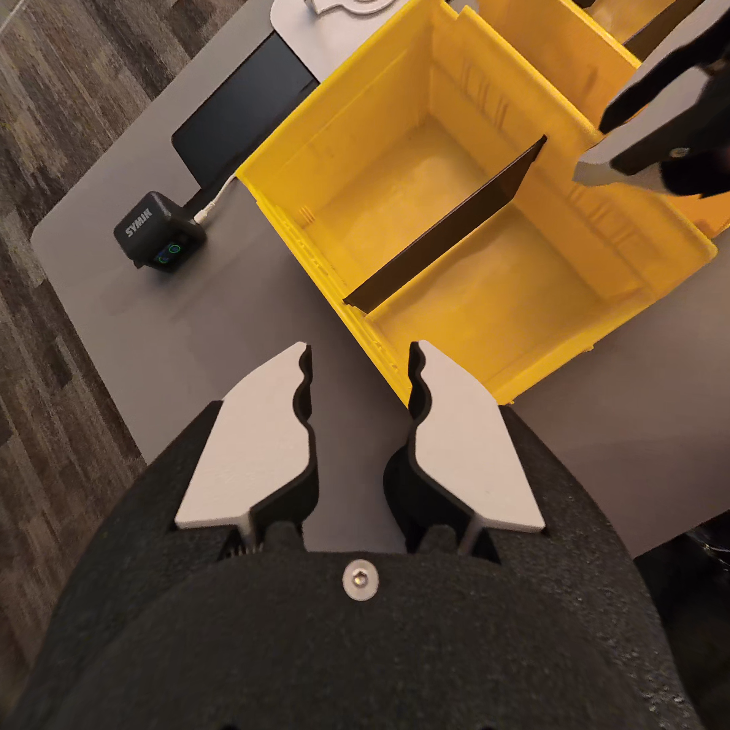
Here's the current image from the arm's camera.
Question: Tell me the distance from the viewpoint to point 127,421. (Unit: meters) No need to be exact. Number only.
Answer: 0.41

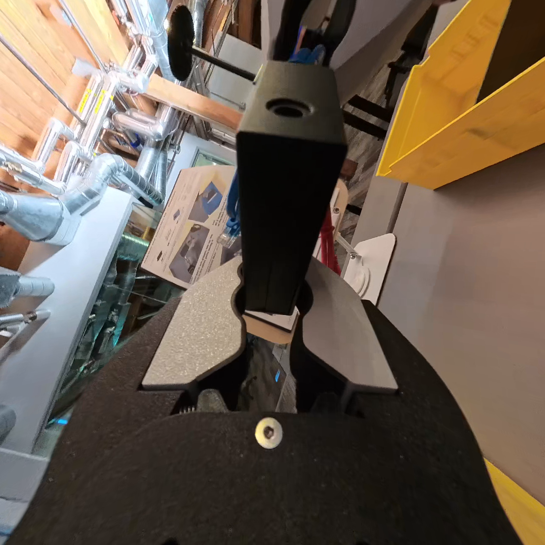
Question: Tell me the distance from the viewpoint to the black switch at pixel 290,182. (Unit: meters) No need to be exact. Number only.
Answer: 0.05

